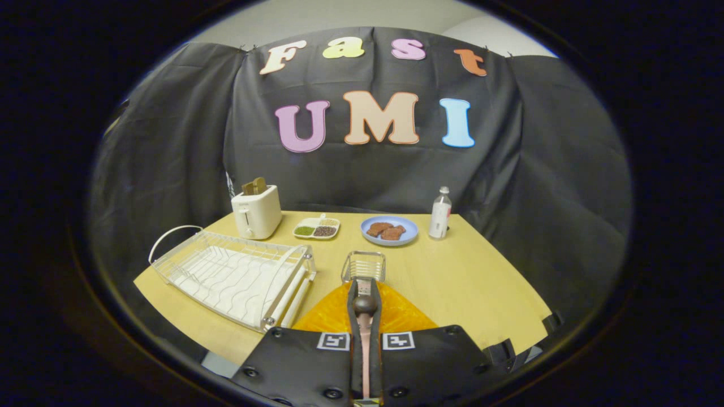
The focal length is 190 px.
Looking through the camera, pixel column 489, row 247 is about 54 cm away.
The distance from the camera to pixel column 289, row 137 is 88 cm.
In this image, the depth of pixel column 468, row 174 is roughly 84 cm.
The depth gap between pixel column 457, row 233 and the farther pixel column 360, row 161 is 26 cm.
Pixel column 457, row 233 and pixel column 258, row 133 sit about 118 cm from each other.
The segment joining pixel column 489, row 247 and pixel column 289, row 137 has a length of 110 cm.
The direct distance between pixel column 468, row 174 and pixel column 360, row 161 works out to 57 cm.
